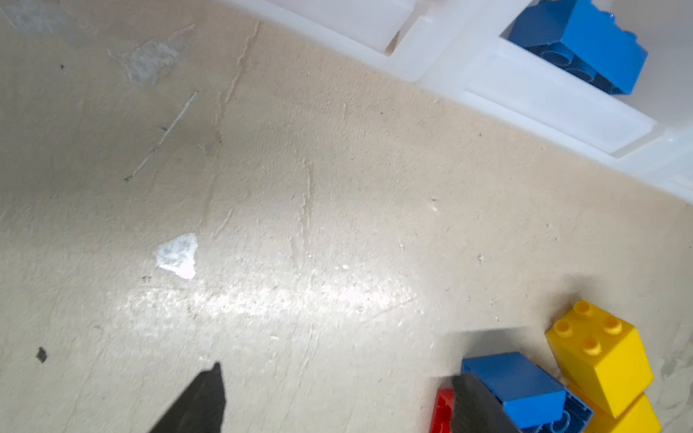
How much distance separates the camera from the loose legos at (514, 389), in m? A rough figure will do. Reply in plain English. The loose legos at (514, 389) lies at roughly 0.20 meters from the camera.
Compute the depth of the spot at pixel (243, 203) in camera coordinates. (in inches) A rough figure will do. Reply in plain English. The camera sees the spot at pixel (243, 203) at a depth of 6 inches.
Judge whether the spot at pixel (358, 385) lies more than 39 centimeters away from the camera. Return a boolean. False
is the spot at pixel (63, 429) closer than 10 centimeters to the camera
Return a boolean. False
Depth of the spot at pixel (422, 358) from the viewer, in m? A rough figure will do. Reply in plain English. The spot at pixel (422, 358) is at a depth of 0.21 meters.
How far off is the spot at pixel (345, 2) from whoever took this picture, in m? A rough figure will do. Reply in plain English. The spot at pixel (345, 2) lies at roughly 0.11 meters from the camera.
